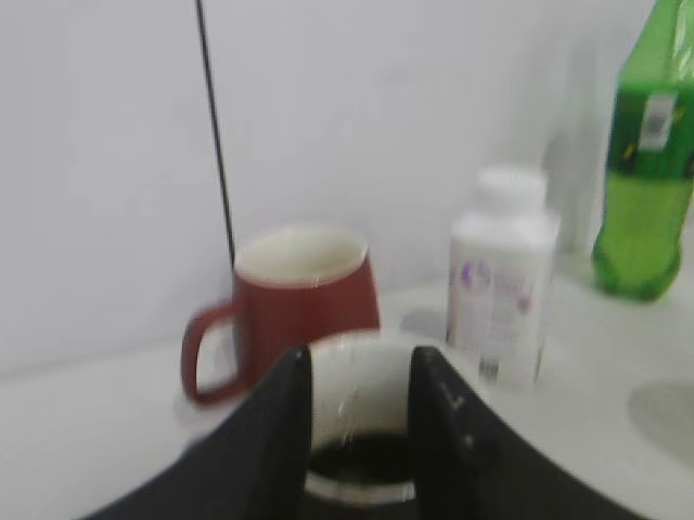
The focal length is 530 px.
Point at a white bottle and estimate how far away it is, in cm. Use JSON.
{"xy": [504, 237], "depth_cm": 29.0}
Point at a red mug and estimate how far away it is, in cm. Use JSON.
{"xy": [305, 287], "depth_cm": 28.1}
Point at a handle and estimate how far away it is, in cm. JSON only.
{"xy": [210, 316], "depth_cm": 28.8}
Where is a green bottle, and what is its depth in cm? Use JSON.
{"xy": [637, 251], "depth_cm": 39.1}
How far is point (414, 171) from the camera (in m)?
0.422
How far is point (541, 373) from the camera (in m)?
0.327
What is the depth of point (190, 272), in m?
0.384
